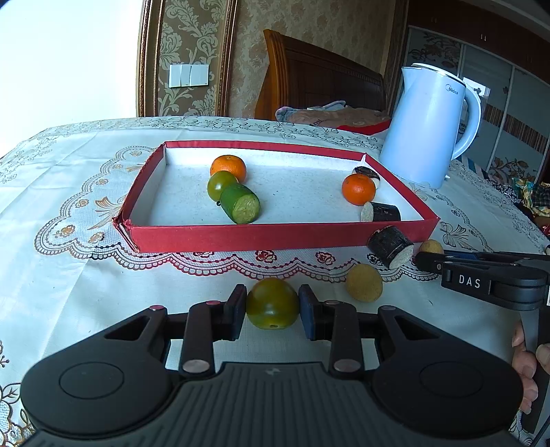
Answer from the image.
Which is farther away in this picture, the spot at [401, 116] or the spot at [251, 249]? Tell me briefly.
Answer:
Looks like the spot at [401, 116].
Of the spot at [382, 76] and the spot at [481, 230], which one is farther from the camera? Answer in a sentence.
Answer:
The spot at [382, 76] is further away.
depth from camera for the spot at [275, 163]
Measure in centimeters. Tell me briefly.
Answer:
Around 36.9 cm.
Report the depth value at the spot at [114, 136]. Measure in centimeters. Answer in a sentence.
Answer:
It's roughly 43.4 cm from the lens.
